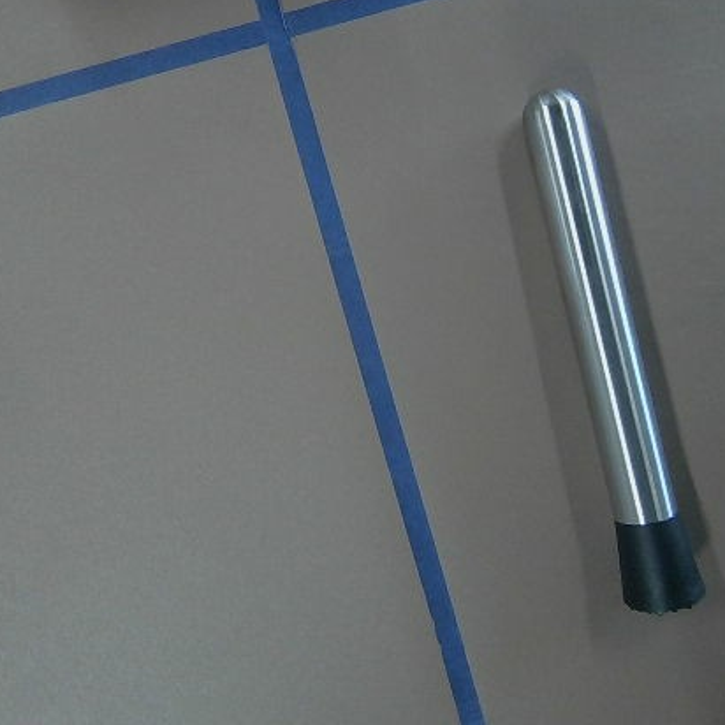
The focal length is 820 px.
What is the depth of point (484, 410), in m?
0.340
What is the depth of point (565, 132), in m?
0.321
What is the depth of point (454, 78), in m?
0.333
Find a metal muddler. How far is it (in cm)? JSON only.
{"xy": [660, 579], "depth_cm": 32.6}
